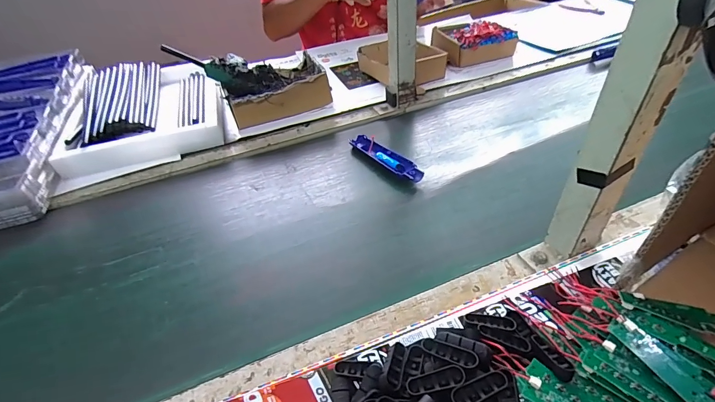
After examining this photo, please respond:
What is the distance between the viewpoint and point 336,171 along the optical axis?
2.131 ft

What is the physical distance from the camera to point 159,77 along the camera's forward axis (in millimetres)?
907

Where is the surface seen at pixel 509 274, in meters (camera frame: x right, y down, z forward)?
(0.183, 0.089, 0.451)

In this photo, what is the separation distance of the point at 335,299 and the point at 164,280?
232 mm

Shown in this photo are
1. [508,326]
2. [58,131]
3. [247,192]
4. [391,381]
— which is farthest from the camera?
[58,131]

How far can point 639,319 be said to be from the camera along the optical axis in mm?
346

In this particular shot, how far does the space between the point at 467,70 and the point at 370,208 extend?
1.752 ft

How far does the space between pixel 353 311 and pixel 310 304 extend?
53 mm

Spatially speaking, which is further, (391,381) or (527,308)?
(527,308)

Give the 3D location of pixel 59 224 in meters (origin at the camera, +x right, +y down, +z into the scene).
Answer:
(-0.499, 0.039, 0.626)

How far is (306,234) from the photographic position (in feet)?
1.793

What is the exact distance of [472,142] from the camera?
0.688 metres

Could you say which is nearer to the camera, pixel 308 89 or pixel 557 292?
pixel 557 292

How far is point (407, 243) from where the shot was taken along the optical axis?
0.507 meters

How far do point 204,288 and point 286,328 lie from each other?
124 millimetres

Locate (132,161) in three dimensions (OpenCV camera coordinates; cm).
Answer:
(-42.1, -7.5, 69.9)

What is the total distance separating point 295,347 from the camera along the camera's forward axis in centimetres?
40.0

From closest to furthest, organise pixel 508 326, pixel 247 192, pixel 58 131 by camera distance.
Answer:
1. pixel 508 326
2. pixel 247 192
3. pixel 58 131

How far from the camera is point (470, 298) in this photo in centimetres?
42.7

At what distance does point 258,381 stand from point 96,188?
0.490 metres

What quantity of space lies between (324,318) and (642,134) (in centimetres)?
37.5

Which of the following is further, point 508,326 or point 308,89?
point 308,89

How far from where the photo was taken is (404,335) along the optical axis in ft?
1.277
